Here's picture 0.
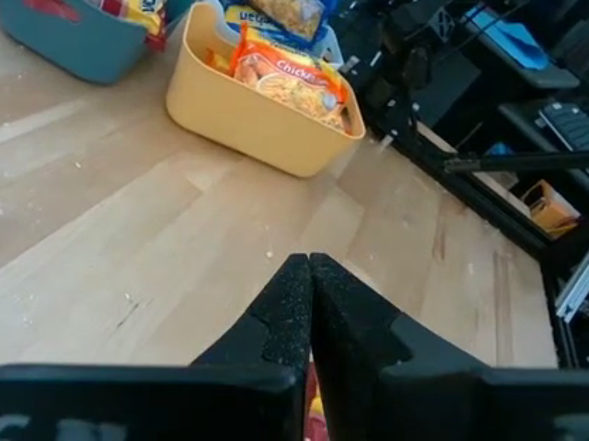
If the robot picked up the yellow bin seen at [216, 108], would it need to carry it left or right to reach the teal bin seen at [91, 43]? left
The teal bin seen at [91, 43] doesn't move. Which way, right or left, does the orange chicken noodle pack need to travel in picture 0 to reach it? left
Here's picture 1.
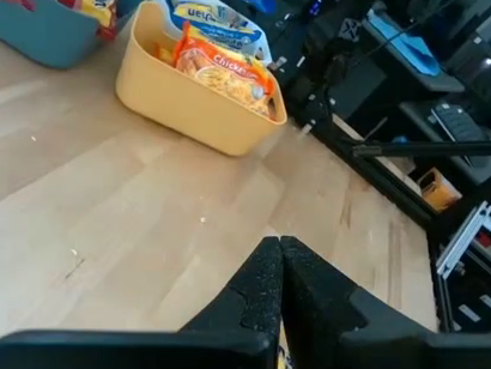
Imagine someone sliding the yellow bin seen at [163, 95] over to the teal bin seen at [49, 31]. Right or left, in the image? left
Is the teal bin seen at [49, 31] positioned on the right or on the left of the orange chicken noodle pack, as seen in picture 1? left
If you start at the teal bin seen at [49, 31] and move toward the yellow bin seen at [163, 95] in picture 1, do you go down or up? down
